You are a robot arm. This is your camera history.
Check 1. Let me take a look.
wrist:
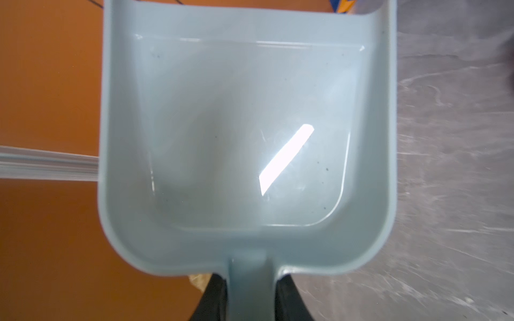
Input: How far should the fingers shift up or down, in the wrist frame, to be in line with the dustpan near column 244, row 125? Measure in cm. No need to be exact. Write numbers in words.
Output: six centimetres up
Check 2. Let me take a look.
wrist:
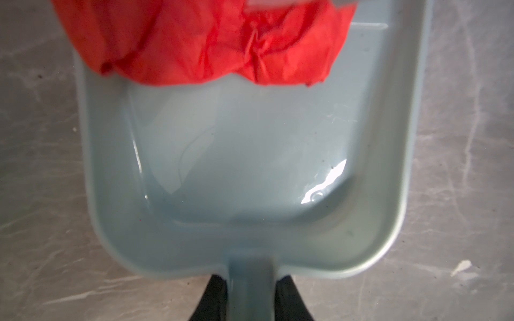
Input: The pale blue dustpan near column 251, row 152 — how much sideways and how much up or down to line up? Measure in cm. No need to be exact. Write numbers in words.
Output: zero centimetres right; five centimetres up
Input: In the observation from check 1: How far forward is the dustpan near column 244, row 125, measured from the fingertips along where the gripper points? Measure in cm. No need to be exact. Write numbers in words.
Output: three centimetres
